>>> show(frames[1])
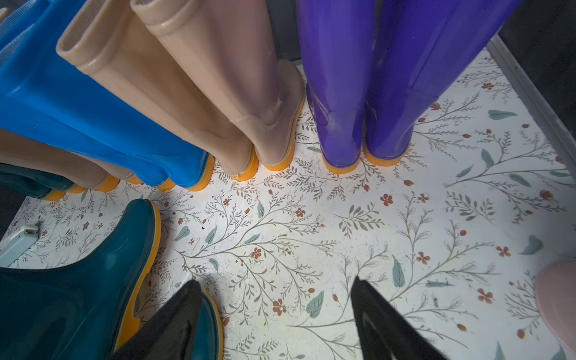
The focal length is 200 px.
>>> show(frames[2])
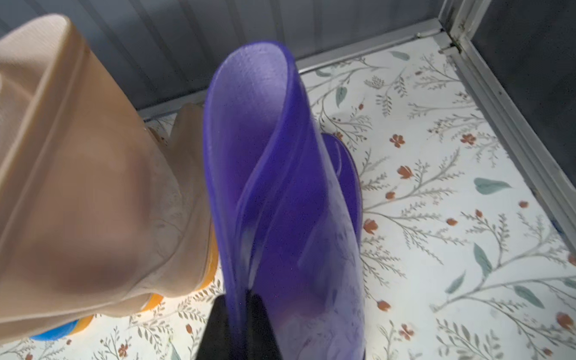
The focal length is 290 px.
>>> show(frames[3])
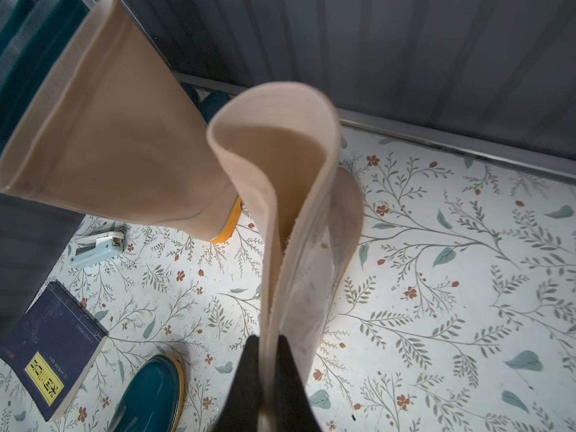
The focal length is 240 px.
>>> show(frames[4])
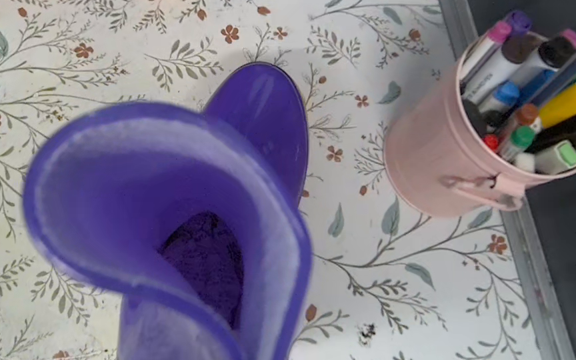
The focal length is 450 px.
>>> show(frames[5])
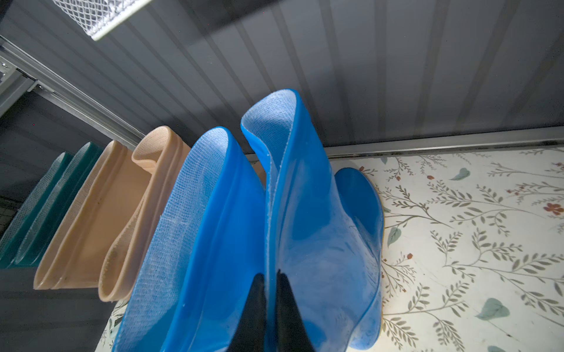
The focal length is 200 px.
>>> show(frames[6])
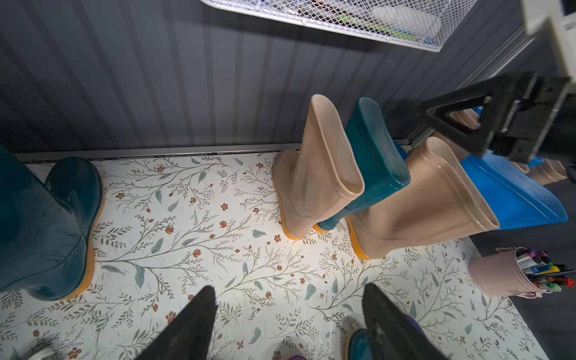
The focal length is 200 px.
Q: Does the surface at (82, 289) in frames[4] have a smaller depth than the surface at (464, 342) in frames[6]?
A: yes
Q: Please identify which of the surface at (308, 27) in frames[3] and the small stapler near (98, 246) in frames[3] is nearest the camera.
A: surface at (308, 27) in frames[3]
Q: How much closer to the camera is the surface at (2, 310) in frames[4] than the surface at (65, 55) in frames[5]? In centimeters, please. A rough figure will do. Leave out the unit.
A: 9
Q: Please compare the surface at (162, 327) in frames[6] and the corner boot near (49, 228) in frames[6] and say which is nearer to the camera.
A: corner boot near (49, 228) in frames[6]
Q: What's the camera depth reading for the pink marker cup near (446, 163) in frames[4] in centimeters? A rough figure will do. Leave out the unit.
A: 31
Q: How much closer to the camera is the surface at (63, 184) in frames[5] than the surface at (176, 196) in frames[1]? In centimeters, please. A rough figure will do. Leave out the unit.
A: 13
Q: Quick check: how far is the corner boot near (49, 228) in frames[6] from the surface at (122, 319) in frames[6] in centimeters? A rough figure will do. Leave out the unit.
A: 18
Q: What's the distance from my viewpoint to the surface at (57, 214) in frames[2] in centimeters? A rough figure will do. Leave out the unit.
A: 13
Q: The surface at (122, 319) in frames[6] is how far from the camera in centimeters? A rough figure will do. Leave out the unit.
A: 33
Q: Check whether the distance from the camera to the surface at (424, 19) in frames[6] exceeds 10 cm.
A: yes
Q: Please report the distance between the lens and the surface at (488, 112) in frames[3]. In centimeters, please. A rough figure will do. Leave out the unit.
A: 33
